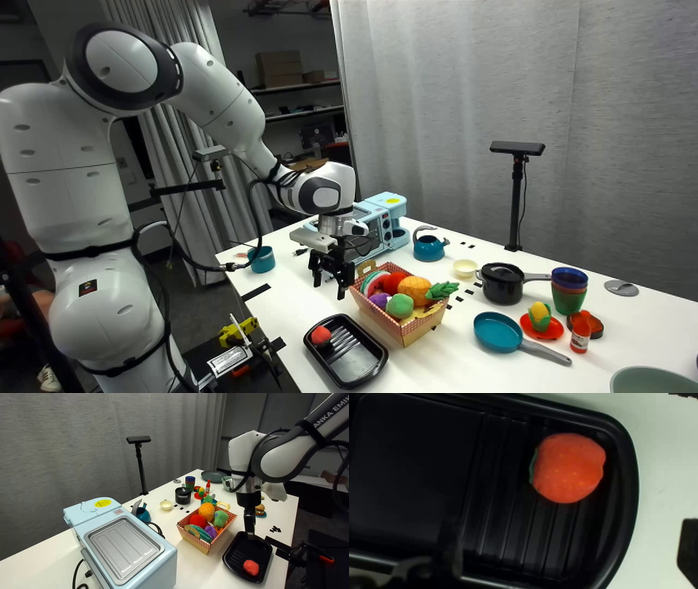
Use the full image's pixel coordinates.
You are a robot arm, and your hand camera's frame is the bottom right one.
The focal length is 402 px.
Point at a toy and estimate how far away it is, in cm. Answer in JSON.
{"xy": [568, 468], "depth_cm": 27.7}
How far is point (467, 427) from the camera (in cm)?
32.8
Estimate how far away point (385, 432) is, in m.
0.327
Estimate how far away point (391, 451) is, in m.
0.327
